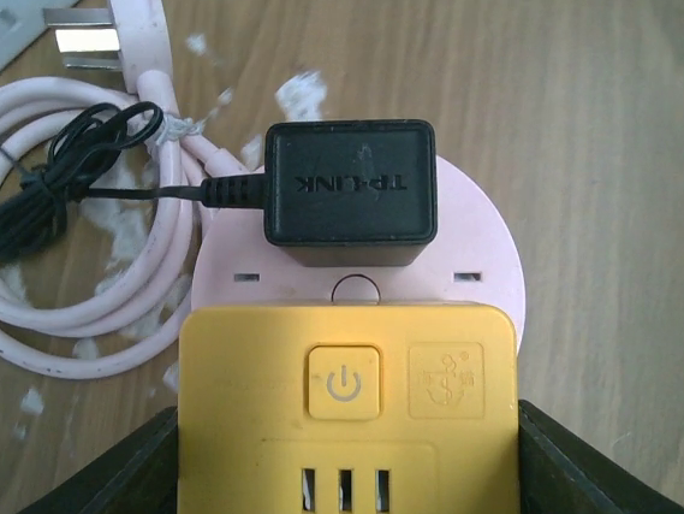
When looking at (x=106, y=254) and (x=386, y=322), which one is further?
(x=106, y=254)

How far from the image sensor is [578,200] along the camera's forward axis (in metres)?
0.168

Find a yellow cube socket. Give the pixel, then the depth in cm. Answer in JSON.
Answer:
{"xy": [350, 427], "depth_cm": 7.8}

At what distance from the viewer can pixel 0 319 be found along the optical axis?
0.555 ft

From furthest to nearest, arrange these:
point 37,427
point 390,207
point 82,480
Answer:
point 37,427 > point 390,207 > point 82,480

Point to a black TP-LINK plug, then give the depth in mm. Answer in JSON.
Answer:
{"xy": [350, 193], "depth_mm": 94}

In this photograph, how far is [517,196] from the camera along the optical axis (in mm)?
169

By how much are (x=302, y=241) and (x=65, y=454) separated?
0.140 meters

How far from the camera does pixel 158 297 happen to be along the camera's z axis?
0.564 feet

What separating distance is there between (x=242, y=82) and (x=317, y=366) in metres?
0.136

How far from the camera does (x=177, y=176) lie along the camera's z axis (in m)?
0.158

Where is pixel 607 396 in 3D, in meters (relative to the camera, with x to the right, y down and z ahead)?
(0.092, 0.048, 0.161)

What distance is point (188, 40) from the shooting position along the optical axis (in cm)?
18.3

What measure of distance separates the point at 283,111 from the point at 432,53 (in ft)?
0.196

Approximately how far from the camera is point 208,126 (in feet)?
0.586

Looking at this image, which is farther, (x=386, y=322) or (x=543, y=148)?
(x=543, y=148)

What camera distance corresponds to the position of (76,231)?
0.177 metres

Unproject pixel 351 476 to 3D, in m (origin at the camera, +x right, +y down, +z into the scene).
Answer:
(0.002, 0.036, 0.078)

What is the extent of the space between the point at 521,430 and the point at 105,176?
0.547 feet
